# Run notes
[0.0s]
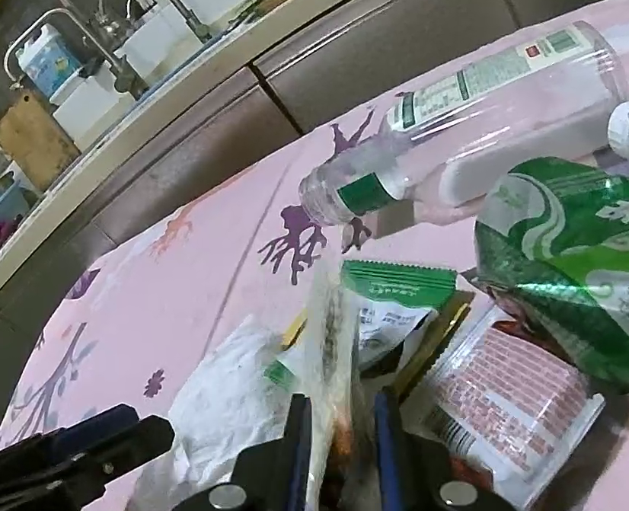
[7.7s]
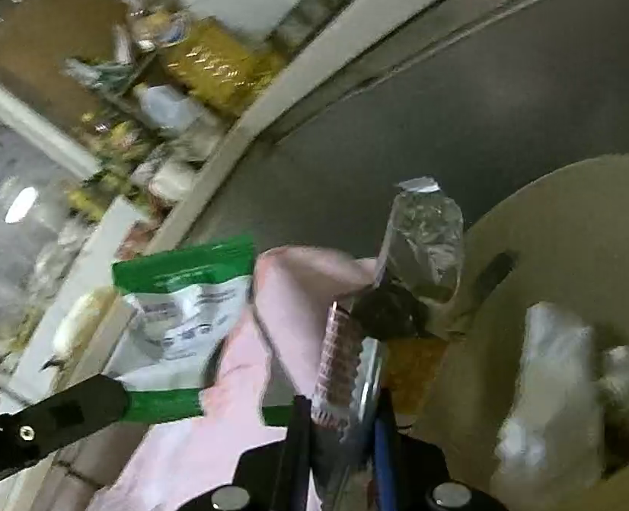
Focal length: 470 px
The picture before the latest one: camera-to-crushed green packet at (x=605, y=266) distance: 11.3 cm
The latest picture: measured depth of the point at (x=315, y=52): 51.1 cm
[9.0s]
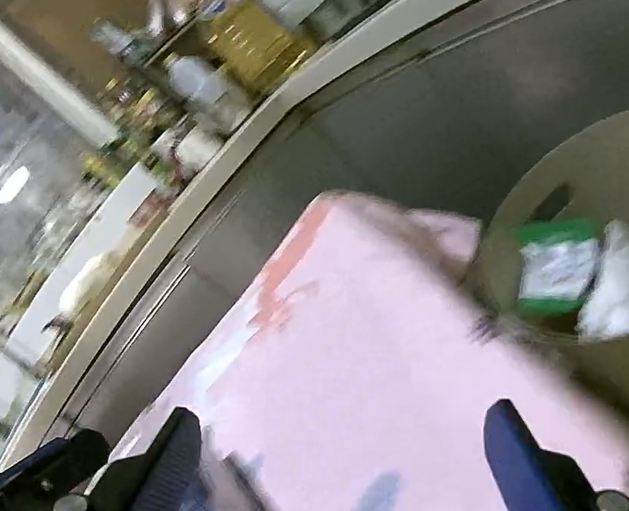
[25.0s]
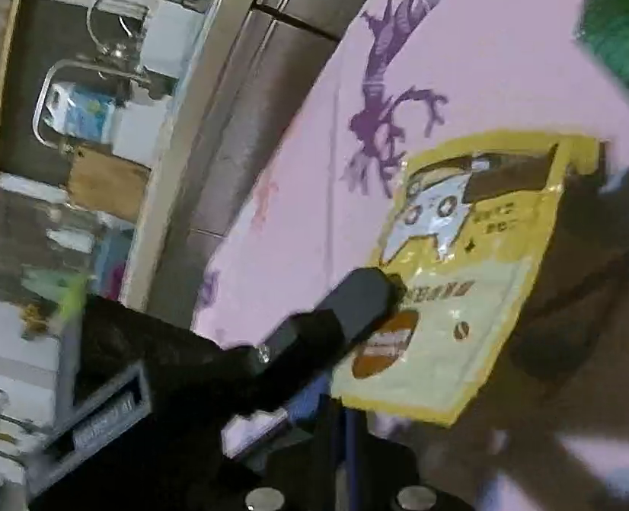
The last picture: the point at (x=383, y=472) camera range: 8.8 cm
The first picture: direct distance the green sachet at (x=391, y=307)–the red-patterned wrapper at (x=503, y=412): 8.8 cm
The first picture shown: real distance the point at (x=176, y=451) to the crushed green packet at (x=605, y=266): 23.9 cm
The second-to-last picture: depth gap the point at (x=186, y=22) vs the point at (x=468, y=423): 96.2 cm
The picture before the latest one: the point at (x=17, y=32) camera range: 119.1 cm
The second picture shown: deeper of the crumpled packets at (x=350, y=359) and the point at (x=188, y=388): the point at (x=188, y=388)
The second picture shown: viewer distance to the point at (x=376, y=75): 50.1 cm
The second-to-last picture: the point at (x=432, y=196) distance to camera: 85.2 cm
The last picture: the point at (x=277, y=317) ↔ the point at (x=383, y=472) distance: 29.7 cm
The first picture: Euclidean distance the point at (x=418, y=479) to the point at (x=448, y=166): 19.3 cm
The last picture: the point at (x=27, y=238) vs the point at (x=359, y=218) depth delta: 114.2 cm
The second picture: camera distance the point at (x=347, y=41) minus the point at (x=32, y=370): -70.2 cm
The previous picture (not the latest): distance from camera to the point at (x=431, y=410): 22.4 cm
